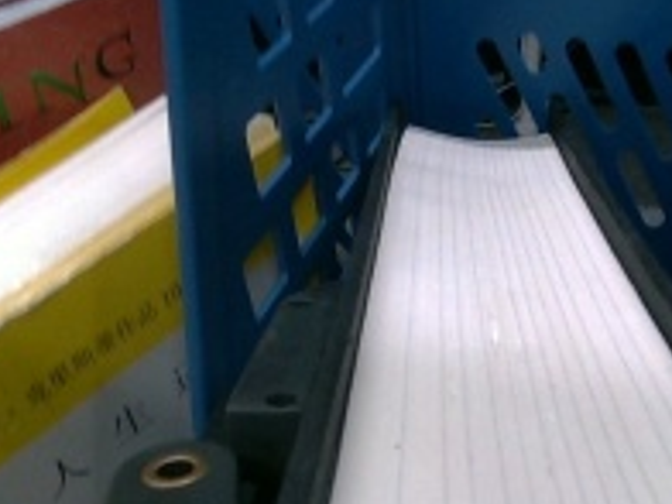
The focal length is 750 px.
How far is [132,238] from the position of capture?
0.110m

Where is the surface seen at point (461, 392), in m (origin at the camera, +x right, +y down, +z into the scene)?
(0.013, 0.015, 0.077)

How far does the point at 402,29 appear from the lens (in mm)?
170

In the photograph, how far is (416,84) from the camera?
0.178m

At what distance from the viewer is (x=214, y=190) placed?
0.344 feet

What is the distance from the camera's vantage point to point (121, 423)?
11.9 centimetres

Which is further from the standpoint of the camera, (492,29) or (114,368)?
(492,29)

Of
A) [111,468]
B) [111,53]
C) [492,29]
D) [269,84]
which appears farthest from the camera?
[492,29]

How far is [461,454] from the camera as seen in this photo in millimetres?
70

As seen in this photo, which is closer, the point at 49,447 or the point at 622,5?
the point at 49,447

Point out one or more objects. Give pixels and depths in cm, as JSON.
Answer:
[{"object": "thick black-covered book", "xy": [540, 440], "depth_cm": 7.0}]

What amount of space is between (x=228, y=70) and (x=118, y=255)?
3.3 centimetres

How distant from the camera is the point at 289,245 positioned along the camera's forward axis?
0.113 meters

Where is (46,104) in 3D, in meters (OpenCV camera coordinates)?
(-0.049, -0.025, 0.137)

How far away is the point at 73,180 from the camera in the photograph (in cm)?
12.6

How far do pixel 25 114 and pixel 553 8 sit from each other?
10.5 centimetres

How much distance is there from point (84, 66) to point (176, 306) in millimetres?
51

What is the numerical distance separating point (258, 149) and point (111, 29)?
0.054 metres
